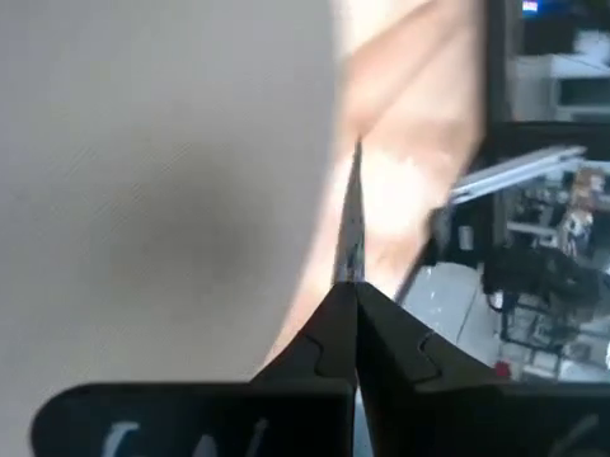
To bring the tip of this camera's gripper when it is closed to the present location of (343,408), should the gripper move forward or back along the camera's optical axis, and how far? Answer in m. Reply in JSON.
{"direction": "back", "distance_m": 0.074}

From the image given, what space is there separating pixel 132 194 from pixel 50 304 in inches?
1.58

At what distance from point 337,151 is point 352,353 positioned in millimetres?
176

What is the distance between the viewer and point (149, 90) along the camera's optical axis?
0.13 metres

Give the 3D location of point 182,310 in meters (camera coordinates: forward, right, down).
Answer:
(0.159, -0.047, 0.031)

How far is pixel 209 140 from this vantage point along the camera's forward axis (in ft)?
0.51

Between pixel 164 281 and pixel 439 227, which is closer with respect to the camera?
pixel 164 281

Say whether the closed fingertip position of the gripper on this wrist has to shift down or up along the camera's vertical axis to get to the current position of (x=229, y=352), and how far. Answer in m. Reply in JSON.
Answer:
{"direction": "down", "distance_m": 0.035}

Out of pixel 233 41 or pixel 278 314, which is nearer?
pixel 233 41

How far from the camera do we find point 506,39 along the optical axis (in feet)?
1.45

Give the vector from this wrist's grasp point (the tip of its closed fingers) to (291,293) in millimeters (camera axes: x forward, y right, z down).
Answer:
(108, -20, 14)

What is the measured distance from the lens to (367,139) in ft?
0.86

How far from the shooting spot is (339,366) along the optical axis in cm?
6.3

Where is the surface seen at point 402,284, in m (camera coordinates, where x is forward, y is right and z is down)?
(0.357, 0.085, 0.049)

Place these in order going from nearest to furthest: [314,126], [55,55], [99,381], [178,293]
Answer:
1. [55,55]
2. [99,381]
3. [178,293]
4. [314,126]

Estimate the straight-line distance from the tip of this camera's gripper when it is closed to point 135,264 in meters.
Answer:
0.08

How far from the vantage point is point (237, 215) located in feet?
0.57

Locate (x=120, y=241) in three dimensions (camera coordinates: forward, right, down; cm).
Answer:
(13.4, -5.9, 0.4)

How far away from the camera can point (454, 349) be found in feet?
0.22

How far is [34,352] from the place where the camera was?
0.385ft

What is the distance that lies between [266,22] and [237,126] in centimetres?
4.6

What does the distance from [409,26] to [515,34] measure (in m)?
0.24

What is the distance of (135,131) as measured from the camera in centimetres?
13.2

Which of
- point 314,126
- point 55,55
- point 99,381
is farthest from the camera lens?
point 314,126

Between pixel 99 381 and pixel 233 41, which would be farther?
pixel 233 41

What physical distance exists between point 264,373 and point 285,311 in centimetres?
15.5

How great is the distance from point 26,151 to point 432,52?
12.14 inches
